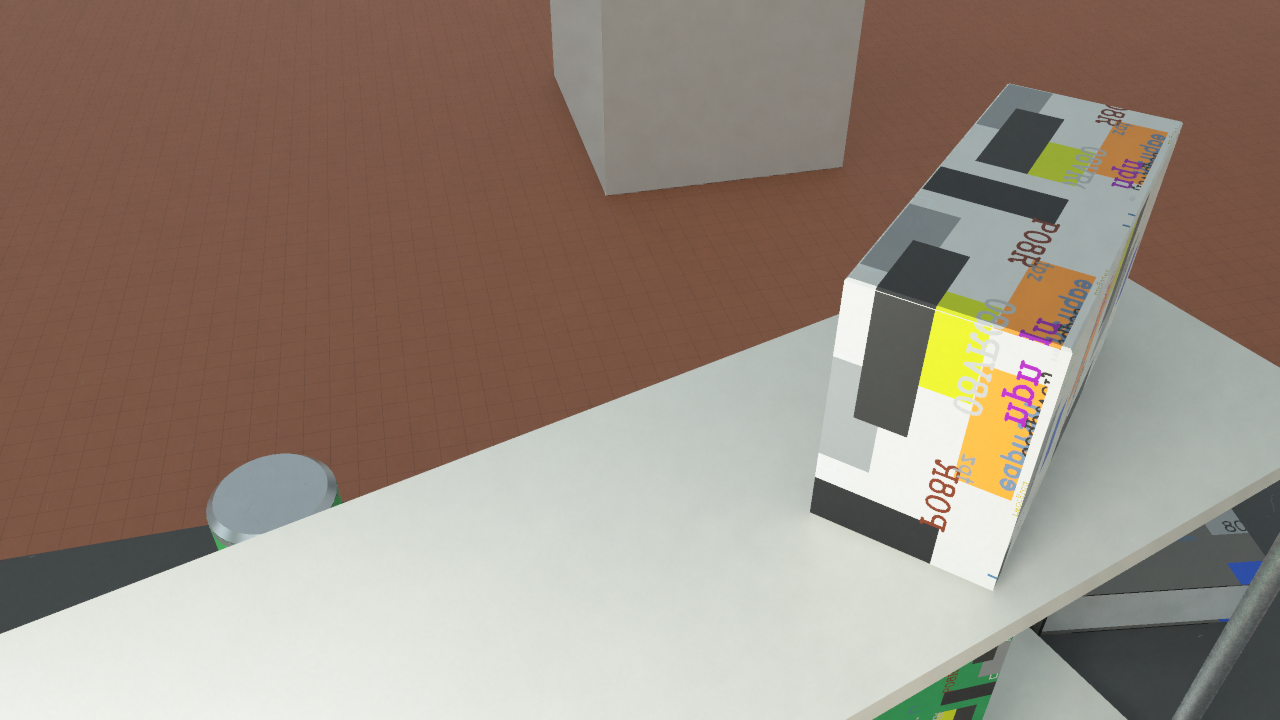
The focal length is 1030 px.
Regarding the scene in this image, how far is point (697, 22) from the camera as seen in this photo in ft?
7.298

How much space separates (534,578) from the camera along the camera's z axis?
332 mm

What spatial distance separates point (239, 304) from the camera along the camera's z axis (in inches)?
82.64

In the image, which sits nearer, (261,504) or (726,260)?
(261,504)

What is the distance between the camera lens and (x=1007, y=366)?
0.279 meters

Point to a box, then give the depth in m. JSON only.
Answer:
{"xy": [984, 326], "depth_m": 0.276}

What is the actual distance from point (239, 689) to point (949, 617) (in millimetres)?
215

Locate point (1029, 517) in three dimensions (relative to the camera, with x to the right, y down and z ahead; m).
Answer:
(0.134, 0.054, 0.352)

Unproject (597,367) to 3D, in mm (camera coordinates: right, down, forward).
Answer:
(-80, 14, 1940)

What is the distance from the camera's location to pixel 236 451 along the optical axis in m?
1.763

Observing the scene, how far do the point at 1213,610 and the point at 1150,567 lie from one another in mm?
50

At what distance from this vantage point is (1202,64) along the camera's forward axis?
9.976 feet

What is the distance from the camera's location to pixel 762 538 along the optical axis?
0.345 m

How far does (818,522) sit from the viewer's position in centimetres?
35.1

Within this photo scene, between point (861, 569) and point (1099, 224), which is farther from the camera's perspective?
point (861, 569)

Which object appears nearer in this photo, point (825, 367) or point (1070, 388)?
point (1070, 388)

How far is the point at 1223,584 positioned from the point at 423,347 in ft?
5.223
